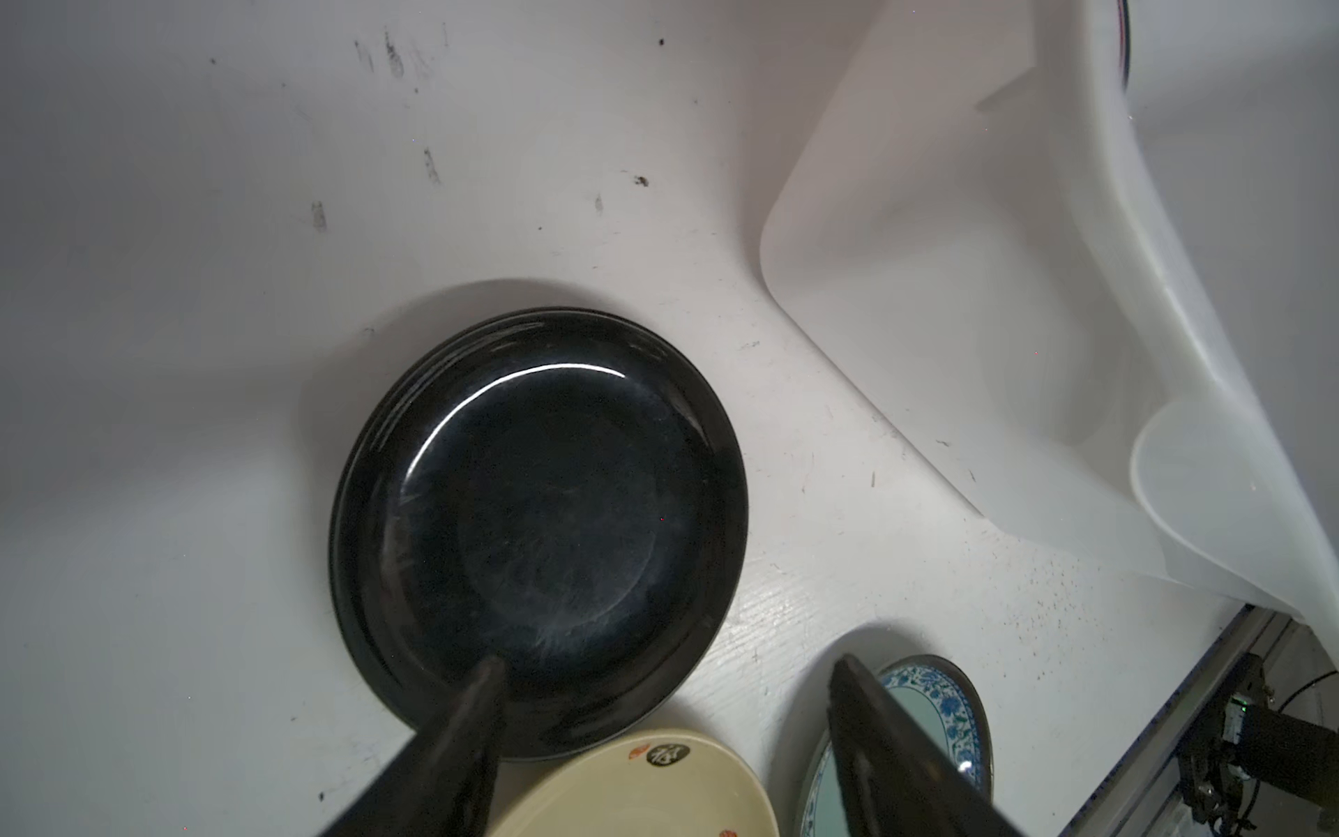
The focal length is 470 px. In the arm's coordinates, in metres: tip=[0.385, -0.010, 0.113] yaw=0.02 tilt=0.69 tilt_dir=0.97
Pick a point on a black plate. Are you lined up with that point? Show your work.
Black plate: pixel (541, 521)
Spot straight below the gripper: (548, 569)
Offset right in the image ≈ -0.004 m
Offset up in the image ≈ 0.017 m
Image right, in the arm's axes = (cos(yaw), sin(yaw)) = (cos(0.02), sin(0.02)) = (1.000, 0.020)
Image up, in the arm's axes = (-sin(yaw), cos(yaw)) = (-0.020, 1.000)
Move = offset right × image right + offset up × image up = -0.004 × (1.000, 0.020) + 0.017 × (-0.020, 1.000) = (-0.004, 0.017) m
Target = tip + move = (0.385, -0.010) + (-0.004, 0.017) = (0.381, 0.007) m
Length of the move = √((-0.004)² + 0.017²) = 0.017 m
Lined up (within 0.02 m)? 0.017 < 0.02, so yes
